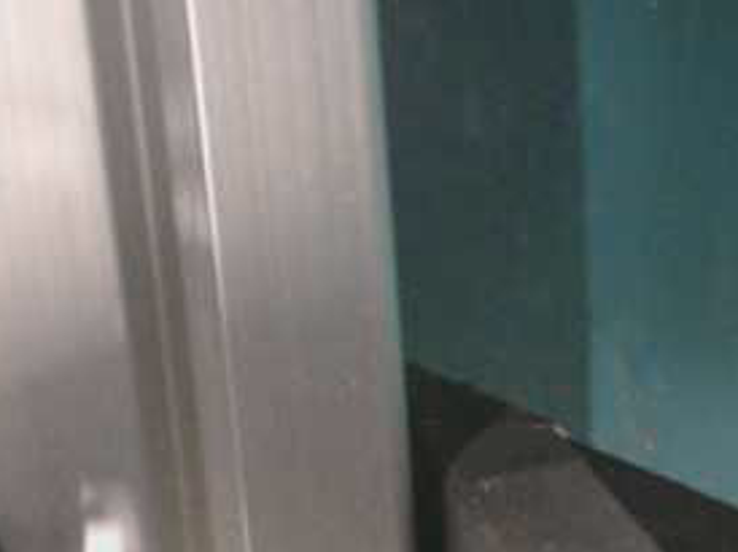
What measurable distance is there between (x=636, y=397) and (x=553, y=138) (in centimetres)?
2.8

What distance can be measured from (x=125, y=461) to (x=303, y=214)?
0.064ft

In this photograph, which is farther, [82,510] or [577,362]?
[577,362]

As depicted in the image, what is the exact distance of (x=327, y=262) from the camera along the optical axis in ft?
0.364

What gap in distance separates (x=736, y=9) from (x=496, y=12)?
0.074 feet

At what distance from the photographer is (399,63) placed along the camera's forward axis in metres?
0.164

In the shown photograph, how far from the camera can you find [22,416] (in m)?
0.111

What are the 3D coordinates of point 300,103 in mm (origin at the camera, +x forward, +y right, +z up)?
(109, -4, 11)

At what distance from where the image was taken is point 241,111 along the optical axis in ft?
0.357

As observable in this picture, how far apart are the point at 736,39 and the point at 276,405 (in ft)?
0.244

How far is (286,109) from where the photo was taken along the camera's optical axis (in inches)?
4.29

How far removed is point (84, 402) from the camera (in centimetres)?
11.0

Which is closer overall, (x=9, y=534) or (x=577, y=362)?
(x=9, y=534)

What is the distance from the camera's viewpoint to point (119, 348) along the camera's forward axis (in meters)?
0.110

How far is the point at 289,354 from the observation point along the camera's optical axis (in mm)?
112

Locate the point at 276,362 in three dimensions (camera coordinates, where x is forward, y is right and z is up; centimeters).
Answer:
(11.2, -0.6, -0.6)

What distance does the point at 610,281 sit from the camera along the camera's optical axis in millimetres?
173

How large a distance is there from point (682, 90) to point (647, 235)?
14 millimetres

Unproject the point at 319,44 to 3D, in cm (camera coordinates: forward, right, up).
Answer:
(10.8, -0.3, 1.4)
